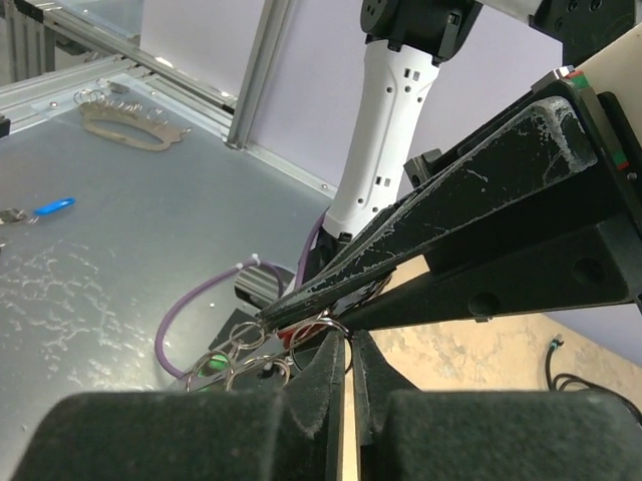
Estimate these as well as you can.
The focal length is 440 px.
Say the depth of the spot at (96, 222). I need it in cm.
54.6 centimeters
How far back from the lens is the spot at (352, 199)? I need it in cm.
43.9 centimeters
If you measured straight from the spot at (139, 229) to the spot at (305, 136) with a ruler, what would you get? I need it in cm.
32.3 centimeters
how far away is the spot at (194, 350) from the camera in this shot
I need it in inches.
18.4 inches
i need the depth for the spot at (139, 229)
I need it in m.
0.560 meters
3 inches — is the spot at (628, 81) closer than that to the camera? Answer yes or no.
no
